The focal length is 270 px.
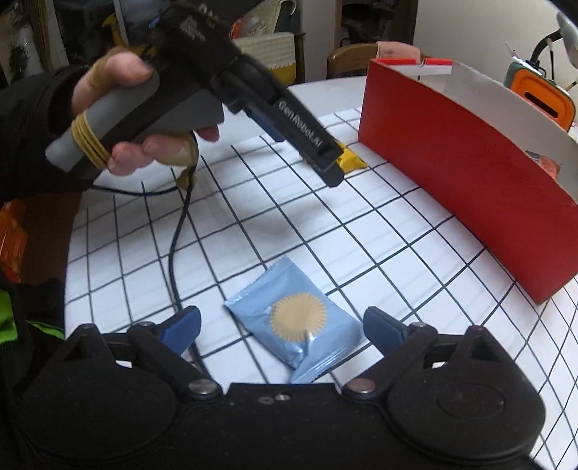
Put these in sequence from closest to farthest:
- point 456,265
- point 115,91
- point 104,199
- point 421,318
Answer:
point 115,91, point 421,318, point 456,265, point 104,199

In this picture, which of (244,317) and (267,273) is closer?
(244,317)

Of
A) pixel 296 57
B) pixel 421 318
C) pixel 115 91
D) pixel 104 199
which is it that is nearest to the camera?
pixel 115 91

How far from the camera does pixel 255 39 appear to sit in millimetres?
1370

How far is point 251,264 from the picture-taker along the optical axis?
0.206 m

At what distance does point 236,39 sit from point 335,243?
1.784 metres

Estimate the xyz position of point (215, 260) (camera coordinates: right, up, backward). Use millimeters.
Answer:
(-54, -12, -208)

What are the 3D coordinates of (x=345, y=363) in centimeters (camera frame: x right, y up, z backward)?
(4.0, -7.6, -15.9)

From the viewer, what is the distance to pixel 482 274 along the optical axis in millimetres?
190

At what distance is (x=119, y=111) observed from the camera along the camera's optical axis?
12.6cm

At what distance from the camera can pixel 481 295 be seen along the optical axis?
0.587 ft

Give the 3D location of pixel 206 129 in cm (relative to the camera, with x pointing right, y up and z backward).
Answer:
(-5.7, 8.6, -18.1)

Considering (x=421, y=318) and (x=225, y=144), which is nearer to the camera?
(x=421, y=318)

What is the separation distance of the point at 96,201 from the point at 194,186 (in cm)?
13.0

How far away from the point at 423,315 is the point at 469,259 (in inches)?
3.15

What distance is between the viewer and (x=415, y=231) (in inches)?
8.66

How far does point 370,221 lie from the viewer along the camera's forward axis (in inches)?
8.98

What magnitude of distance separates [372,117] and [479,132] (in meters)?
0.127

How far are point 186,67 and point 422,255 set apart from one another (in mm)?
221

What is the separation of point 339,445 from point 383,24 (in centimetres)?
350.3

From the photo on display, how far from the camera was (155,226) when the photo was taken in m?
0.232

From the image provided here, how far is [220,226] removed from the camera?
0.749ft

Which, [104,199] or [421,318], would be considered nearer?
[421,318]
